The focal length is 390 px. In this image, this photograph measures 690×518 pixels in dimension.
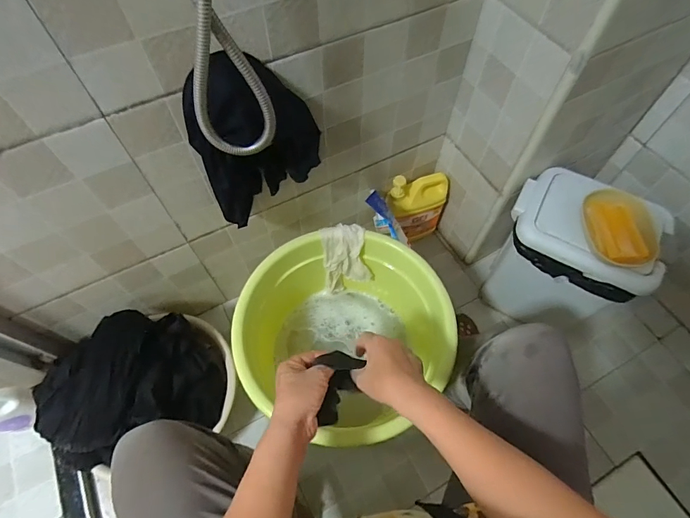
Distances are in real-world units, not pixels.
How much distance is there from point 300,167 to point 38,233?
0.41m

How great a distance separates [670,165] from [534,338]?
0.69m

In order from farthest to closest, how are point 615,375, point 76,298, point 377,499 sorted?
1. point 615,375
2. point 377,499
3. point 76,298

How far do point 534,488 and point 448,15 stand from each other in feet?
2.22

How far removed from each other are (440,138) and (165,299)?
0.71 meters

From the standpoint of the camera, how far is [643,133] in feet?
2.91

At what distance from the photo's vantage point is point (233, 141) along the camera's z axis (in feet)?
1.64

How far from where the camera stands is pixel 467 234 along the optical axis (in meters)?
1.00

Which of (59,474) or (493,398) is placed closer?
(493,398)

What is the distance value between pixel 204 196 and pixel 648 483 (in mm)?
1058

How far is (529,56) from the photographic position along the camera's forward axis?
0.61m

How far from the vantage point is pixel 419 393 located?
435 millimetres

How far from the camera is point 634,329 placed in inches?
39.62

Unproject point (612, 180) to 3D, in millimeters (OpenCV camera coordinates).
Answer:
(675, -198, 990)

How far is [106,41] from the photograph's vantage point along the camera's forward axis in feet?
1.43

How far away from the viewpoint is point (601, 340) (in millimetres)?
978

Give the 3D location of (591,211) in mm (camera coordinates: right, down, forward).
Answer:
(439, -85, 700)

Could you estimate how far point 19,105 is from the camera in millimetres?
441

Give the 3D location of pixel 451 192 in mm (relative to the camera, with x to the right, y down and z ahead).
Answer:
(267, -166, 980)

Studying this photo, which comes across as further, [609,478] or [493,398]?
[609,478]

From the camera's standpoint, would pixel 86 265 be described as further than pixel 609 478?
No

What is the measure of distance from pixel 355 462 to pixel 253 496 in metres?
0.51

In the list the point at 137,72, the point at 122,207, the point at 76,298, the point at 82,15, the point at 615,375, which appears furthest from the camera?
the point at 615,375
